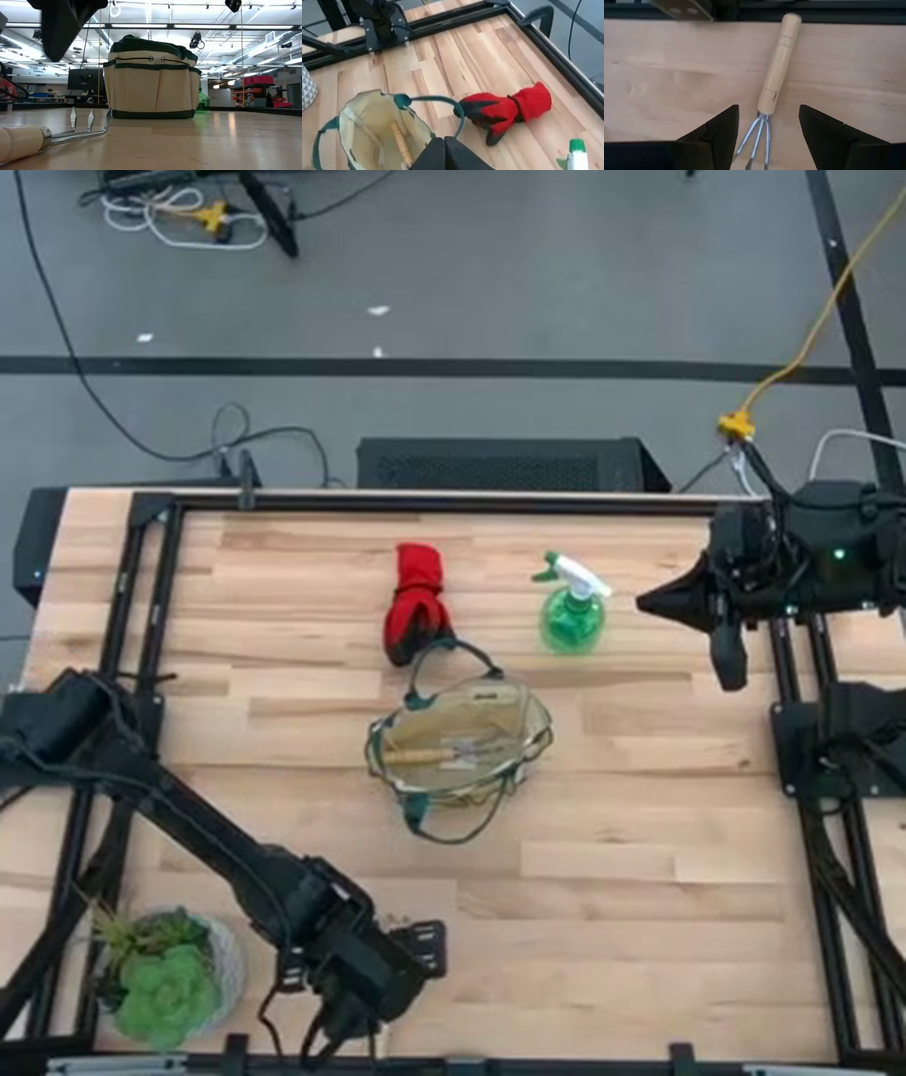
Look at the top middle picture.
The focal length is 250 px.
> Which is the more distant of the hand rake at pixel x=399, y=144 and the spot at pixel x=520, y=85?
My answer is the spot at pixel x=520, y=85.
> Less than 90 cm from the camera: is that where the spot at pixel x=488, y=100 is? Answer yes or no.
yes
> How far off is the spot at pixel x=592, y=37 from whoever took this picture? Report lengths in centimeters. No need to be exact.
I'd say 201 cm.
